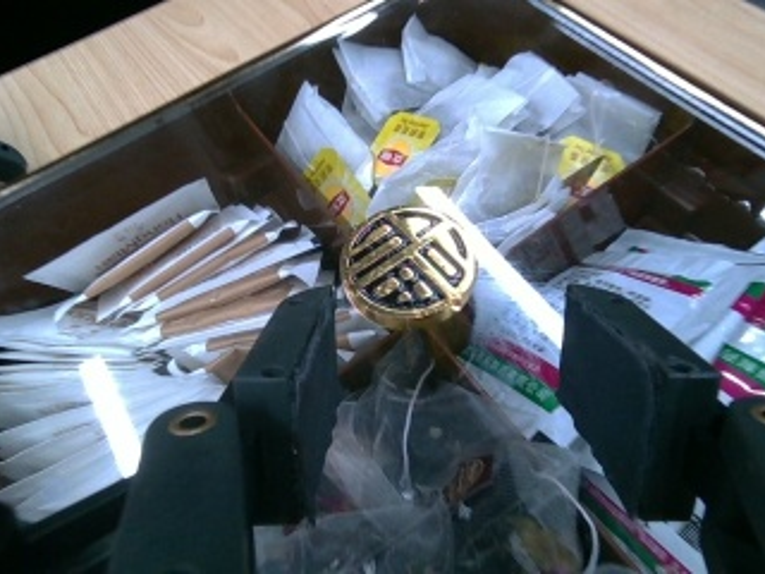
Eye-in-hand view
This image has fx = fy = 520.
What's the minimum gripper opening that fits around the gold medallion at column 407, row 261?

I'd say 3.3 centimeters.

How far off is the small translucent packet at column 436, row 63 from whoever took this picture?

Maybe 22.4 centimeters.

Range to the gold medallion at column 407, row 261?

The gold medallion at column 407, row 261 sits about 13.2 centimeters away.

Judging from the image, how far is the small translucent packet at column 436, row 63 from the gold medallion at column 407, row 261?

Around 12.9 centimeters, point to point.

